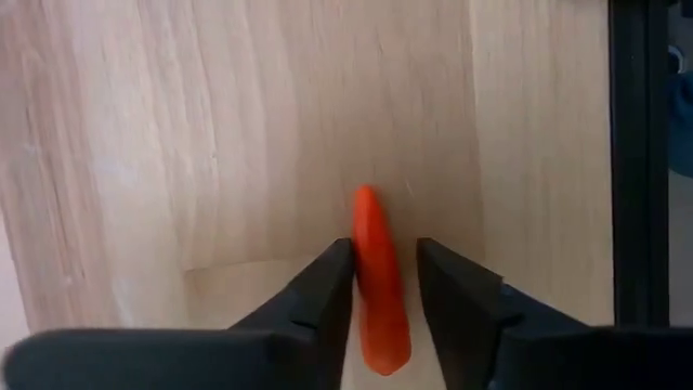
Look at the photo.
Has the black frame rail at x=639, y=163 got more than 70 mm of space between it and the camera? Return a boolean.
True
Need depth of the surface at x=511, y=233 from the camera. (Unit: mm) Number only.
105
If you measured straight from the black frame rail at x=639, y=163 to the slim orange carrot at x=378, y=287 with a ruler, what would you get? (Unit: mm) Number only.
89
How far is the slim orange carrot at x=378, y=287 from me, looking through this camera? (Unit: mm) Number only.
94
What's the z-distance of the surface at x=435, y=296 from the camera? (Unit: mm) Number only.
86
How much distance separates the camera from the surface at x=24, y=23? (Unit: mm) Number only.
87
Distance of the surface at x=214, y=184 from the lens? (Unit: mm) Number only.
96
